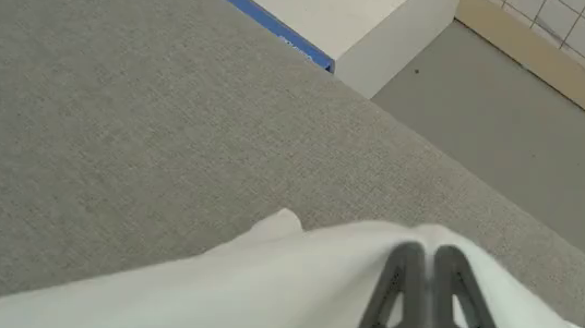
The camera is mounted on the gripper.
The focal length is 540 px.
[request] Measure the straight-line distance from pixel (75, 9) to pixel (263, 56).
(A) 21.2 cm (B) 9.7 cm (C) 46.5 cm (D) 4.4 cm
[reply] B
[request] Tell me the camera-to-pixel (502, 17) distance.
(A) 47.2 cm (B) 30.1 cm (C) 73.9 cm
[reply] C
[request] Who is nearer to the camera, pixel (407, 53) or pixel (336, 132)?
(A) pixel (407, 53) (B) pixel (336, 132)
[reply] B
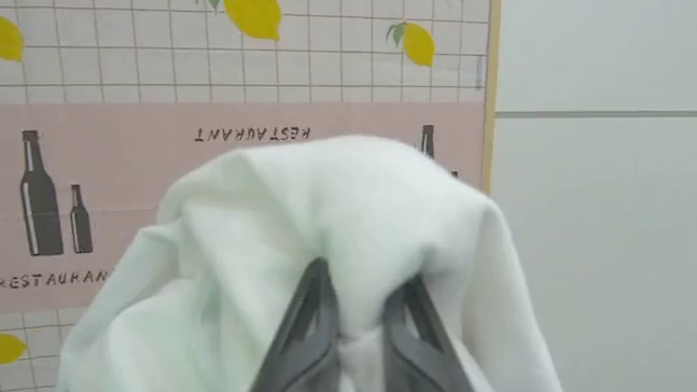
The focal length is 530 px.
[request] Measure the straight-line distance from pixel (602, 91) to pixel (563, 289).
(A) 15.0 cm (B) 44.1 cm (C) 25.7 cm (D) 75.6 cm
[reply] B
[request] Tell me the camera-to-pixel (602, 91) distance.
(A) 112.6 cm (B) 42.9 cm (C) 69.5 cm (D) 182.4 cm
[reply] A
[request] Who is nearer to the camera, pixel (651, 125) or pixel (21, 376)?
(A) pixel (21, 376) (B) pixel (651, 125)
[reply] A
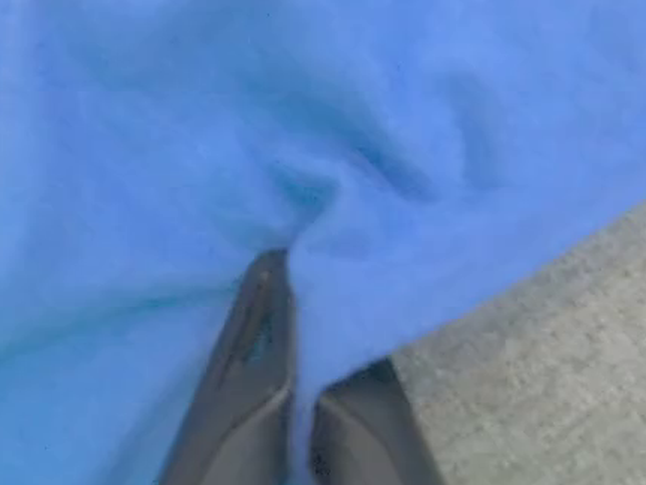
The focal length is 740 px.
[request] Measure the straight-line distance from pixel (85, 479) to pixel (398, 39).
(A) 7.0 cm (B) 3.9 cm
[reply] A
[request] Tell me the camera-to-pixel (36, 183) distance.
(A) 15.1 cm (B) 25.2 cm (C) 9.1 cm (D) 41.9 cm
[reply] C
